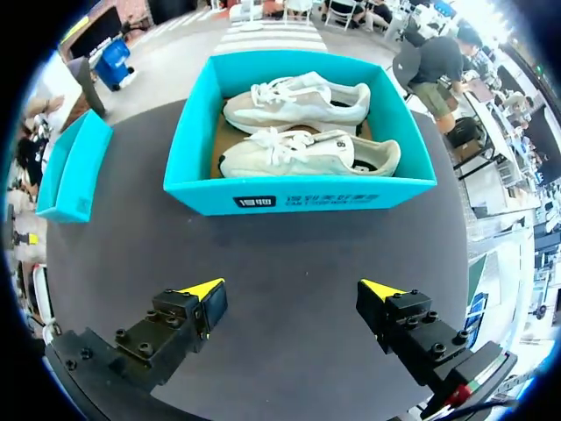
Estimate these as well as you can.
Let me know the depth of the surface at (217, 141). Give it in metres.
0.343 m
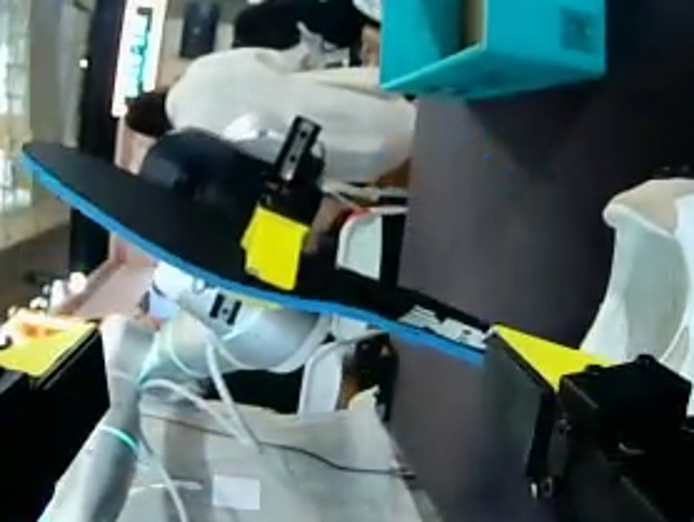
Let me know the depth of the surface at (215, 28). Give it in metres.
5.770 m
